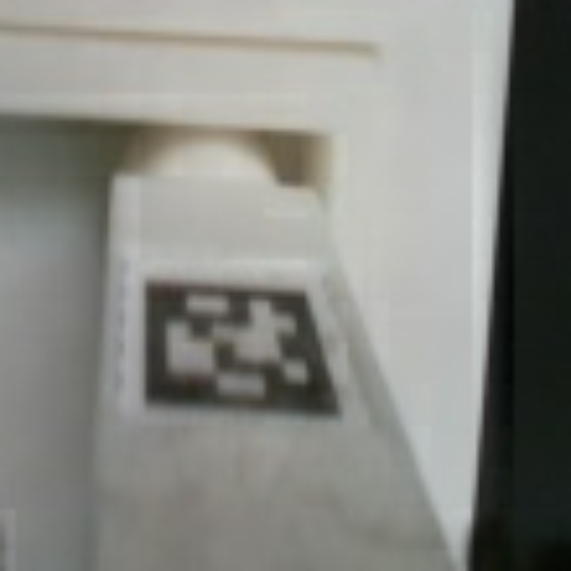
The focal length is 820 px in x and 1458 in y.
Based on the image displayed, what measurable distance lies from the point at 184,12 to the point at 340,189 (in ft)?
0.09

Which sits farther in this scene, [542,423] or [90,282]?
[542,423]

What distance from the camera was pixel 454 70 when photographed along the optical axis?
128 millimetres

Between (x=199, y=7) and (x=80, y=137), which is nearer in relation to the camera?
(x=199, y=7)

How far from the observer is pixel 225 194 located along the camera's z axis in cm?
12.2

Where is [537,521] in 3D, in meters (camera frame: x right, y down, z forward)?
(0.052, 0.027, 0.181)

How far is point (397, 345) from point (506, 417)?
4.9cm

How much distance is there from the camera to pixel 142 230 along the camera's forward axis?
0.317 feet

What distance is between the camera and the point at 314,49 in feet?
0.41

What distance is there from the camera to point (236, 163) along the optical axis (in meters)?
0.13

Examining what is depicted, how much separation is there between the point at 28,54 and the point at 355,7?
0.05 meters

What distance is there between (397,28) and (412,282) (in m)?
0.02

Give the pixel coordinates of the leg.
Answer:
[262,376]

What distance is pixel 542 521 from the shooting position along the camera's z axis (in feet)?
0.59

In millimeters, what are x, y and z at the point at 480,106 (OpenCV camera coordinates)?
(30, -16, 129)

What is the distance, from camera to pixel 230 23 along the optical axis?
4.76 inches

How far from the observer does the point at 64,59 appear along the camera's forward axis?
0.12 metres

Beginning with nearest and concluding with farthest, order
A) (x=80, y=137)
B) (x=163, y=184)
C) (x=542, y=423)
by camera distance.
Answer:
(x=163, y=184) < (x=80, y=137) < (x=542, y=423)
